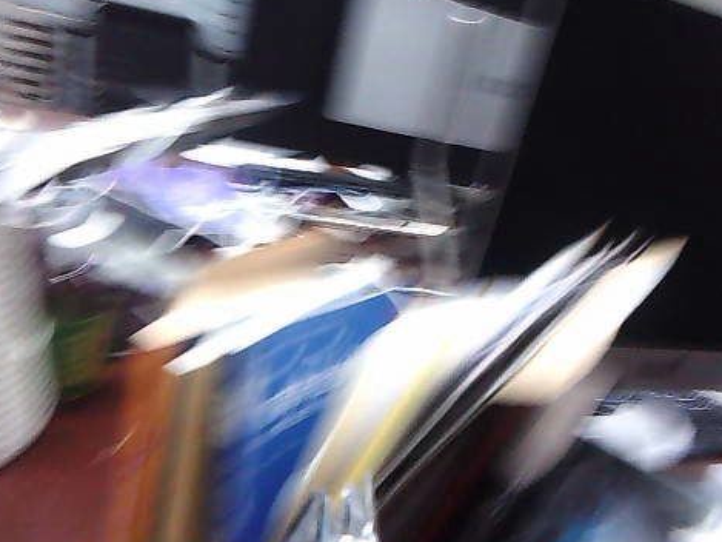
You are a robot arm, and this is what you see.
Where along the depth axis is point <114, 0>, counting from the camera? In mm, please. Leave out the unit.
2481
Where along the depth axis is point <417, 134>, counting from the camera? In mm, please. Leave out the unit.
1212
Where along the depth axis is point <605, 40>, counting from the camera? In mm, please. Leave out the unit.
640
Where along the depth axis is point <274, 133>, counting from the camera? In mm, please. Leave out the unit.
1123
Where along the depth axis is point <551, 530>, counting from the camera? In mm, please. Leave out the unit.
387
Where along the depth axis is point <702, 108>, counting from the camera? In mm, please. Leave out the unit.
716
